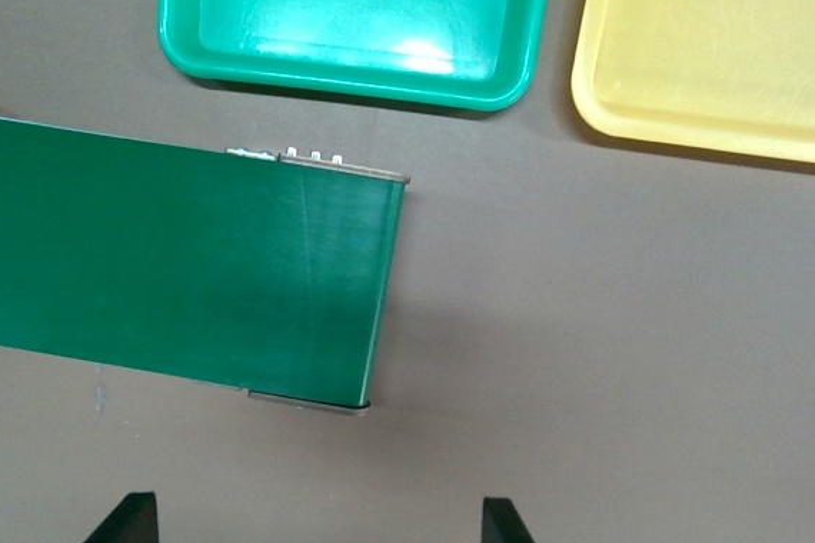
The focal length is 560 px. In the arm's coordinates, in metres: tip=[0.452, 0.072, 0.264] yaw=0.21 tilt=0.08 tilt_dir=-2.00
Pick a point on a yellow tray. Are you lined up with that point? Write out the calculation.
Yellow tray: at (695, 56)
Going straight down, the gripper lands at: (356, 345)
Offset right in the picture ≈ 0.233 m
Offset up in the picture ≈ 0.188 m
Picture right, in the arm's axes = (cos(yaw), sin(yaw)) = (cos(0.21), sin(0.21)) = (0.978, 0.208)
Picture up, in the arm's axes = (-sin(yaw), cos(yaw)) = (-0.208, 0.978)
Move = offset right × picture right + offset up × picture up = 0.233 × (0.978, 0.208) + 0.188 × (-0.208, 0.978) = (0.189, 0.232) m
New position = tip + move = (0.452, 0.072) + (0.189, 0.232) = (0.641, 0.304) m
Length of the move = √(0.189² + 0.232²) = 0.299 m
Lined up (within 0.02 m)? 0.299 ≥ 0.02, so no
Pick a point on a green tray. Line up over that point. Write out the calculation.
Green tray: at (445, 36)
Going straight down, the gripper lands at: (356, 345)
Offset right in the picture ≈ 0.062 m
Offset up in the picture ≈ 0.205 m
Picture right, in the arm's axes = (cos(yaw), sin(yaw)) = (cos(0.21), sin(0.21)) = (0.978, 0.208)
Picture up, in the arm's axes = (-sin(yaw), cos(yaw)) = (-0.208, 0.978)
Move = offset right × picture right + offset up × picture up = 0.062 × (0.978, 0.208) + 0.205 × (-0.208, 0.978) = (0.018, 0.213) m
New position = tip + move = (0.452, 0.072) + (0.018, 0.213) = (0.470, 0.285) m
Length of the move = √(0.018² + 0.213²) = 0.214 m
Lined up already (within 0.02 m)? 0.214 ≥ 0.02, so no
